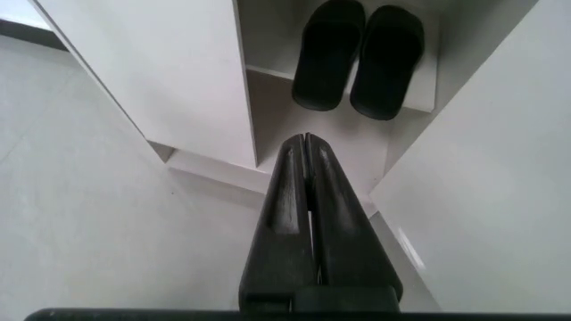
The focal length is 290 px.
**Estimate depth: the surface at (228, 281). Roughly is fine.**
64 centimetres

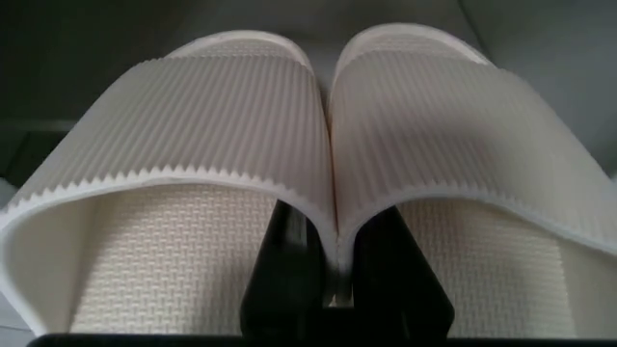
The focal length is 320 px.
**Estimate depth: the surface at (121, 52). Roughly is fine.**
29 centimetres

